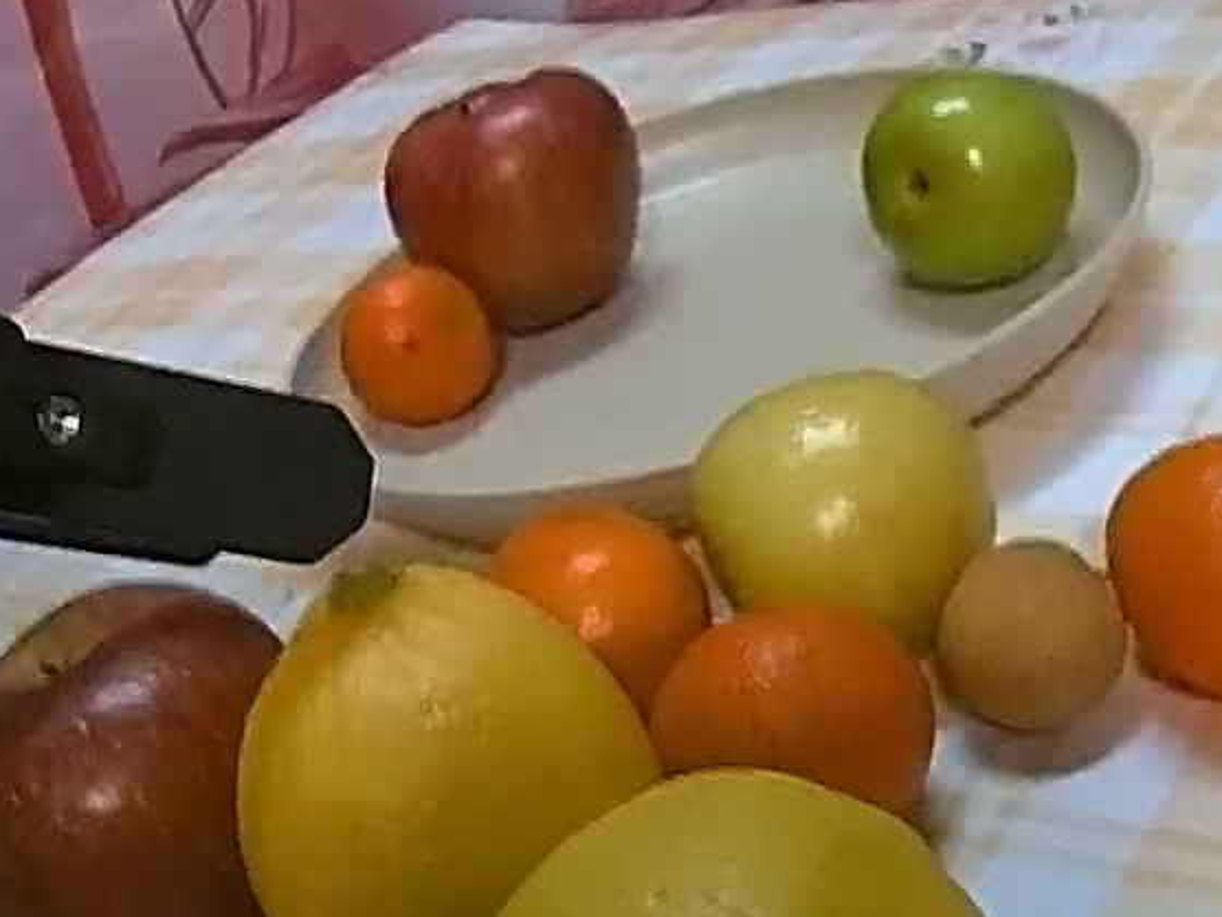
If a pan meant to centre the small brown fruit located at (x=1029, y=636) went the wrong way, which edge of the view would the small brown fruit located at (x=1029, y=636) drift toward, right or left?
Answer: right
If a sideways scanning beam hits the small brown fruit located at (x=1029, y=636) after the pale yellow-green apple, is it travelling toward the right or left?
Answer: right
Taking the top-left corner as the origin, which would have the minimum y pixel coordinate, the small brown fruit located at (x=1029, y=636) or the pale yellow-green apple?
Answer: the pale yellow-green apple
